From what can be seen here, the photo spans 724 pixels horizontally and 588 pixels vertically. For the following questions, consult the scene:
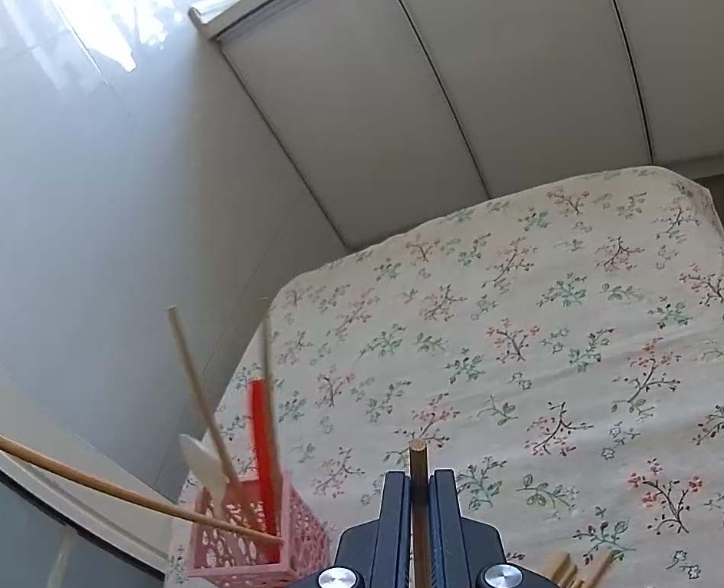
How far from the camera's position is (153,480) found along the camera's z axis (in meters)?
0.580

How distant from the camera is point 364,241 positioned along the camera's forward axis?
124.1 centimetres

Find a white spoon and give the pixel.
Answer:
[205, 458]

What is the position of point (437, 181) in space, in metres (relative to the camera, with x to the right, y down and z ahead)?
(0.170, -0.267, 1.080)

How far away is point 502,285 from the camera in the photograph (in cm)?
49.2

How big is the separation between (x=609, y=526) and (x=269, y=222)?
2.896ft

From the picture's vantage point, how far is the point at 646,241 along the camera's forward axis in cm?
43.1

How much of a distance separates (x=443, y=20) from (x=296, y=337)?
69.0 centimetres

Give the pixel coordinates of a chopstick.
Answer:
(128,497)

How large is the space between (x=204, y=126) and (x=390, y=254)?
50.9 cm

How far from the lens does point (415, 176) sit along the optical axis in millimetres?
1086

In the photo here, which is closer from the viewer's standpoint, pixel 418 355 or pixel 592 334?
pixel 592 334

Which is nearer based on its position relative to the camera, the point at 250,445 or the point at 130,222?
the point at 250,445

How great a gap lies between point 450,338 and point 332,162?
742mm

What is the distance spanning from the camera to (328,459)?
43.3 cm

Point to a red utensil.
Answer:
[262,447]

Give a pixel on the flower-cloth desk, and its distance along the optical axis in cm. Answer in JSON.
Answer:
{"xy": [587, 347], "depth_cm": 37.9}

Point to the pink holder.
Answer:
[262, 543]

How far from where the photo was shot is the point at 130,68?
2.322 feet

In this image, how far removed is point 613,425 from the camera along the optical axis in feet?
1.017

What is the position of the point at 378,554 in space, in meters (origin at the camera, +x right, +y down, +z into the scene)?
(0.002, 0.052, 0.084)

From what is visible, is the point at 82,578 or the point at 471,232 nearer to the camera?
the point at 82,578
